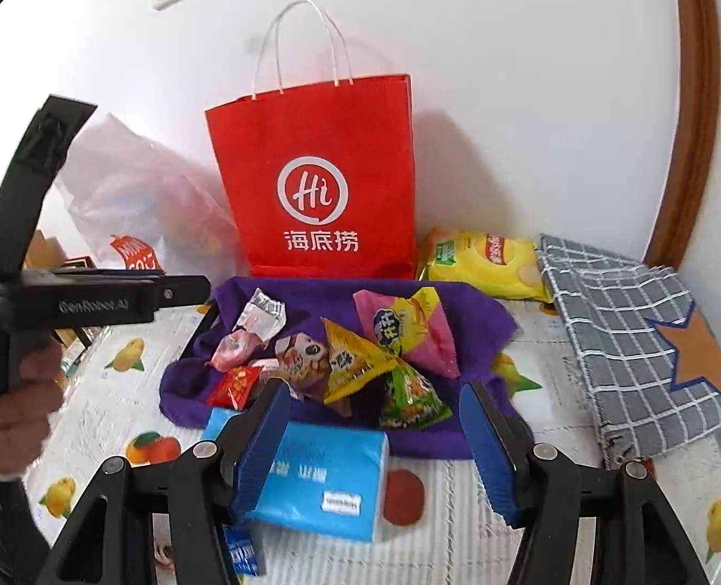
Query: distance from camera to the point at [404, 180] (millimeters)?
Result: That's 327 mm.
Query: hey which is further back, the point at [234, 43] or the point at [372, 575]
Result: It would be the point at [234, 43].
Query: How far away from the viewer does the point at [586, 52] sit (millimeters)?
Result: 282 mm, roughly.
